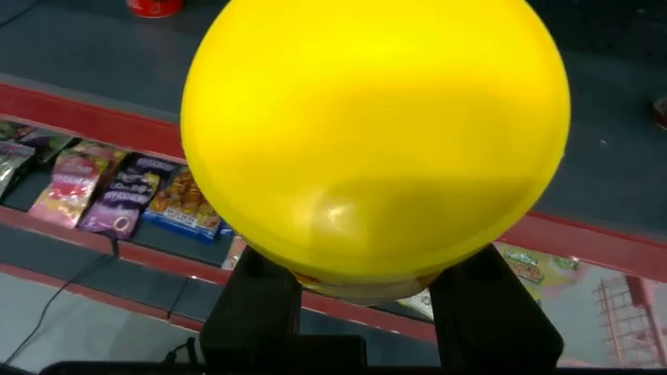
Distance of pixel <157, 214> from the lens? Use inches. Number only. 28.0
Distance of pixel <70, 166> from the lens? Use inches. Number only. 29.8
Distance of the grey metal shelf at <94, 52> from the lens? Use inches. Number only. 15.6
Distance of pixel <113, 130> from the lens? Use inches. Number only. 13.9
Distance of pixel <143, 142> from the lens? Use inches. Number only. 13.8
